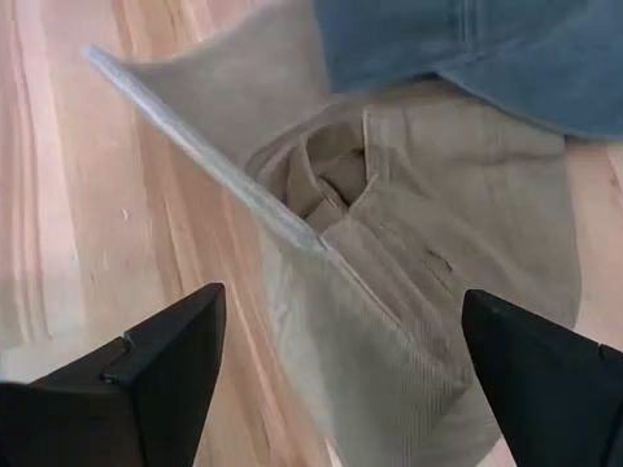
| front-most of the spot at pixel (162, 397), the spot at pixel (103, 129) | The spot at pixel (162, 397) |
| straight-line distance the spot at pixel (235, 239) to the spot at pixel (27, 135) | 12 cm |
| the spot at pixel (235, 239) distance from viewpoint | 21 cm |
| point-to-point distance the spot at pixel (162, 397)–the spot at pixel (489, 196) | 17 cm |
